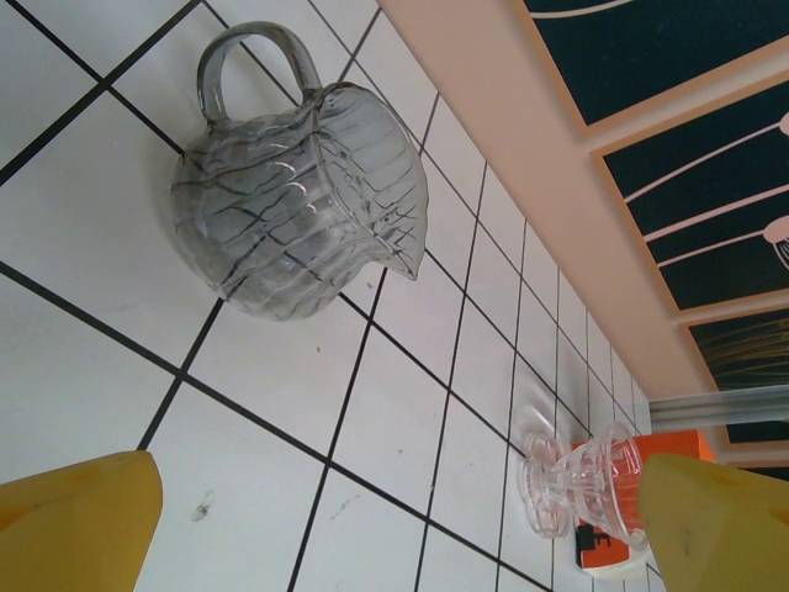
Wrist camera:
Operator: What width must the gripper clear to close on the pitcher @ column 300, row 196? I need it in m. Answer in a sentence.
Robot: The physical width of the pitcher @ column 300, row 196 comes out to 0.117 m.
